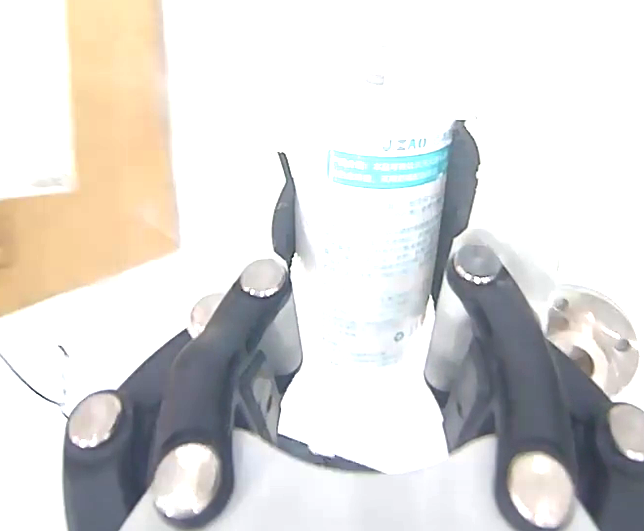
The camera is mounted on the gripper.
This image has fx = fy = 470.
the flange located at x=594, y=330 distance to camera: 7.9 inches
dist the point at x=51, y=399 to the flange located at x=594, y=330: 62.2 inches
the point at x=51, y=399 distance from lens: 57.9 inches
